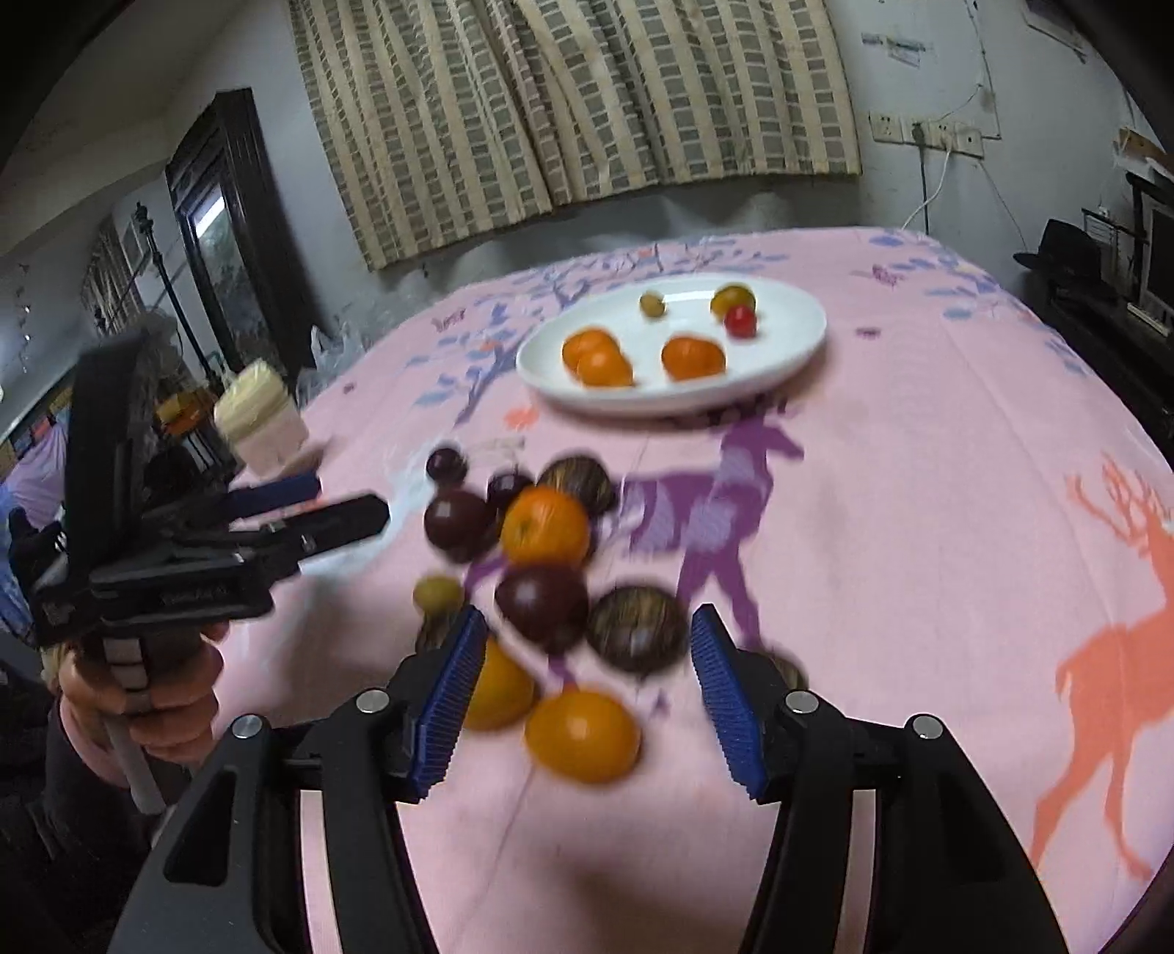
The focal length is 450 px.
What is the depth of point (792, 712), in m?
0.071
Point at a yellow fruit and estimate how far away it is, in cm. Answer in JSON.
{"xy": [503, 693], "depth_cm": 14.8}
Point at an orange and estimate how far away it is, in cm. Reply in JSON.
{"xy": [544, 528], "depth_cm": 19.8}
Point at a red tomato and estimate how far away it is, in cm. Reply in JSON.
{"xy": [739, 319], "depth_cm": 33.0}
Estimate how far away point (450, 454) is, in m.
0.290
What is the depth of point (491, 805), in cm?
13.4
